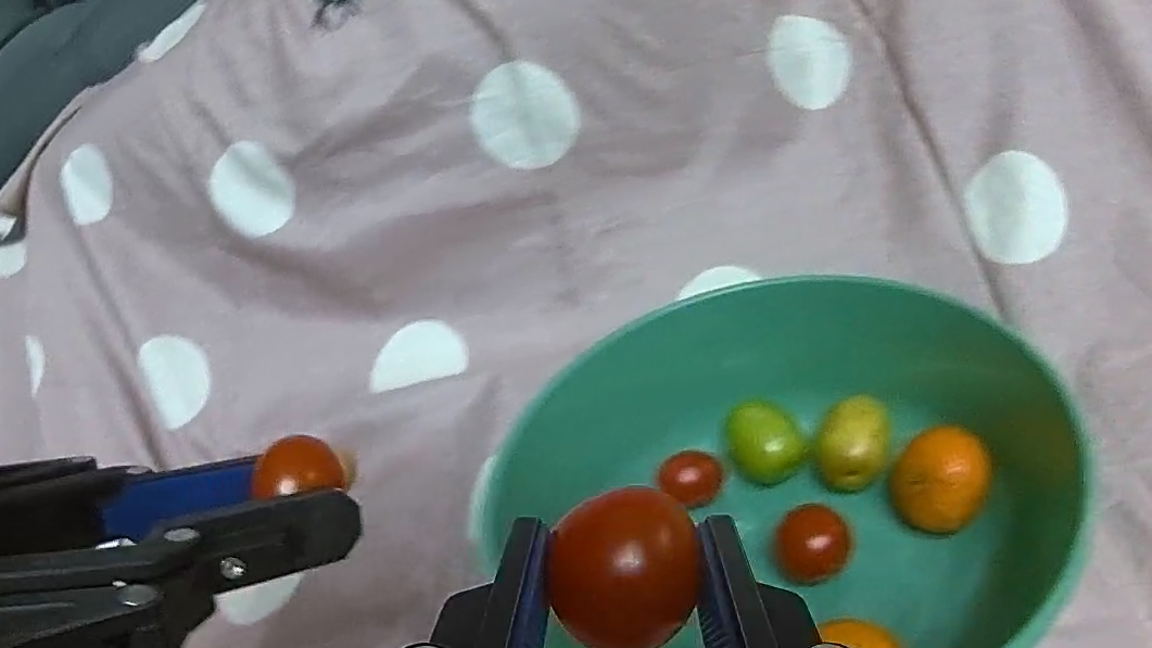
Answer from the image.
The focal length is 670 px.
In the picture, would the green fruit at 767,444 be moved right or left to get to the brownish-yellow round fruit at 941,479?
right
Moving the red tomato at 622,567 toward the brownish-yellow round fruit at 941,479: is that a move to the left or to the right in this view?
right
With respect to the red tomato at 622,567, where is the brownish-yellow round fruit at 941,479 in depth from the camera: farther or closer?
farther
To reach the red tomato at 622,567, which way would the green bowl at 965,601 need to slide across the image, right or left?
left
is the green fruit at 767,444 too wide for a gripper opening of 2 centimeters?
Yes.
